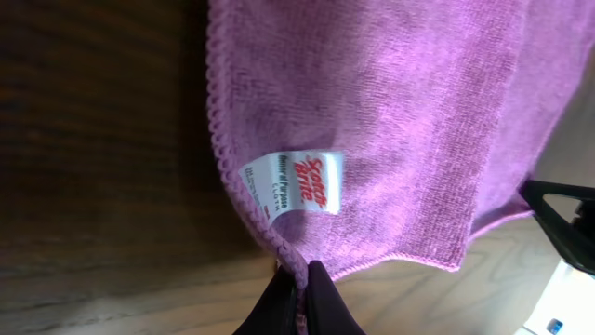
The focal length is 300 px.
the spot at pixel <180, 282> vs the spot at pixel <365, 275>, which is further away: The spot at pixel <365, 275>.
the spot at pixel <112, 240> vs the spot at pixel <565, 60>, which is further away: The spot at pixel <565, 60>.
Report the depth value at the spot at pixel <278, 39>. 0.076 metres.
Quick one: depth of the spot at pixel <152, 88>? 0.064 metres.
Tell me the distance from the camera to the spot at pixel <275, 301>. 0.067 metres.
